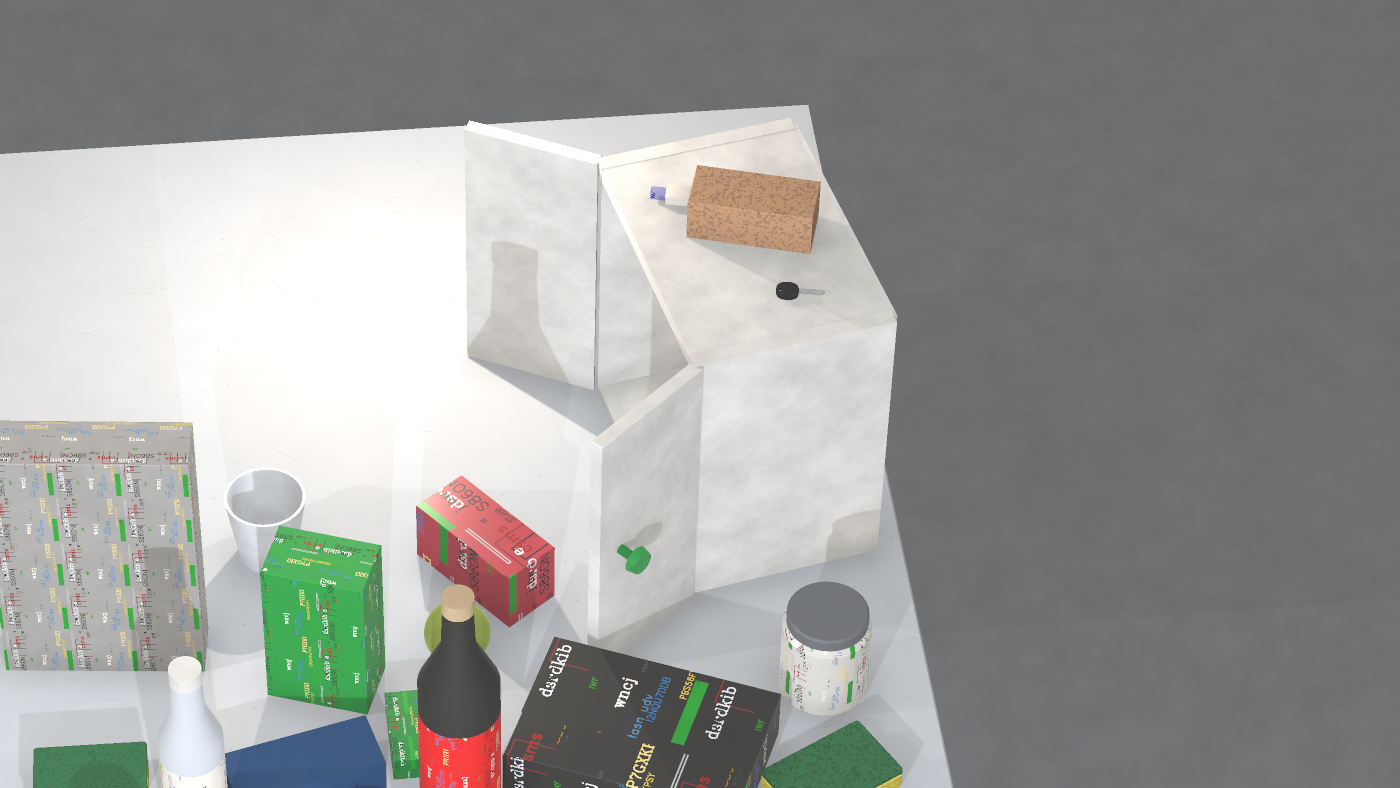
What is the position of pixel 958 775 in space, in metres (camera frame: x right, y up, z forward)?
(0.311, -0.459, 5.236)

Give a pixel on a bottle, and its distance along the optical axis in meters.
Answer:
(459, 704), 3.923 meters

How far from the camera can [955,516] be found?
5.53 meters

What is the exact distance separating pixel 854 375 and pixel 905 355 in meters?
1.60

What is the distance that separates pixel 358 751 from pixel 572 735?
0.20 meters

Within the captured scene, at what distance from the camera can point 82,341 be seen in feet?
14.78

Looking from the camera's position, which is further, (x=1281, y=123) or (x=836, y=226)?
(x=1281, y=123)

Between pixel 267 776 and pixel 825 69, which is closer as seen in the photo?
pixel 267 776

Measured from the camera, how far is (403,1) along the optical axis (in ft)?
20.35

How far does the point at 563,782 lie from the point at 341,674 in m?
0.24

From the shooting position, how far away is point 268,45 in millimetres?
6126

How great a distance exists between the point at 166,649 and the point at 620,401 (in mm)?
562

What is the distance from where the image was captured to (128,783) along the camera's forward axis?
4.05m

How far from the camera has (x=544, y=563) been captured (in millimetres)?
4229

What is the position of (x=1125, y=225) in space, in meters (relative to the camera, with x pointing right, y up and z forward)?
(0.579, 0.229, 5.920)

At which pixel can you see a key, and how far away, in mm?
(794, 291), 4126 mm

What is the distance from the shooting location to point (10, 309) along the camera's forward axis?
4.53 metres

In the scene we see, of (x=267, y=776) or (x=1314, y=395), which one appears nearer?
(x=267, y=776)

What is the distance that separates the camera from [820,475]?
4.22 meters
